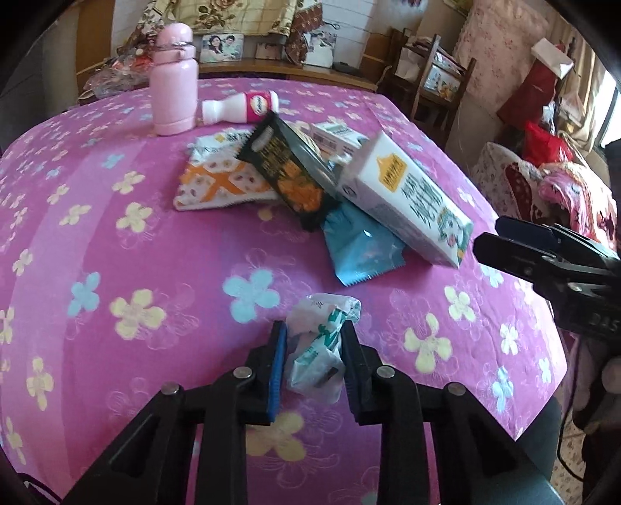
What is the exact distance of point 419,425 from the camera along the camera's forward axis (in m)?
0.05

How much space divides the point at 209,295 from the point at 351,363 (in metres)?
0.10

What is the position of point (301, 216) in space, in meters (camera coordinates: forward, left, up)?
(0.179, 0.006, 0.038)

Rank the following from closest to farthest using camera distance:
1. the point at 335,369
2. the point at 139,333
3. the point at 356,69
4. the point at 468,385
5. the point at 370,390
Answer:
the point at 370,390 < the point at 335,369 < the point at 139,333 < the point at 468,385 < the point at 356,69

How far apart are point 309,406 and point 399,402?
7.5cm

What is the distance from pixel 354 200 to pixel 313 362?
11.6cm

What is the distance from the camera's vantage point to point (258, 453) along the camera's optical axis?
97 mm

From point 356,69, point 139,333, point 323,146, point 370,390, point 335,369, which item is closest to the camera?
point 370,390

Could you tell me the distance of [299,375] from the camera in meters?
0.10

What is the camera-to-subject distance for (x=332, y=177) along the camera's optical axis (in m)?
0.17

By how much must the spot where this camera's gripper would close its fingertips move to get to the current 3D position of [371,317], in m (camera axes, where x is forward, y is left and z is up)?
(0.029, -0.043, 0.000)

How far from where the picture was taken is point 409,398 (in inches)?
2.41

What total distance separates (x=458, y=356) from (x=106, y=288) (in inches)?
10.76

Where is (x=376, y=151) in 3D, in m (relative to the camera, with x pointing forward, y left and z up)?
(0.141, -0.044, 0.077)

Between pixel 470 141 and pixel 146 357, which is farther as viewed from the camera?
pixel 470 141

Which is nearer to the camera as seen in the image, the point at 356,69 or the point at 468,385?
the point at 468,385

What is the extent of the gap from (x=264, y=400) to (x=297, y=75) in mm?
1463

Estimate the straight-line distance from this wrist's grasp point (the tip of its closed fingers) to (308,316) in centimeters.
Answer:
1.9

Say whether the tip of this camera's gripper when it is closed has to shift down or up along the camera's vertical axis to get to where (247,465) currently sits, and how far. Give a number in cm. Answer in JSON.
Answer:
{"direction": "down", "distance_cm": 7.2}

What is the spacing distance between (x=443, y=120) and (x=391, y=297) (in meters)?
1.67

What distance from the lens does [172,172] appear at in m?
0.21

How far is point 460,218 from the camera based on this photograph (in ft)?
0.55

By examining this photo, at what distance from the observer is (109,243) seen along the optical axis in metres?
0.15

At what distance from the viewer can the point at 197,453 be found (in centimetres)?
8.8

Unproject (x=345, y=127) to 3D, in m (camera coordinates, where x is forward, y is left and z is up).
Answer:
(0.287, -0.050, 0.192)

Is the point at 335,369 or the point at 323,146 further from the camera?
the point at 323,146

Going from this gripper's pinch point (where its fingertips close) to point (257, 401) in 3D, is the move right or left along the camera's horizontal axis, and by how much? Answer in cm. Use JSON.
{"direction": "left", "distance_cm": 1.7}
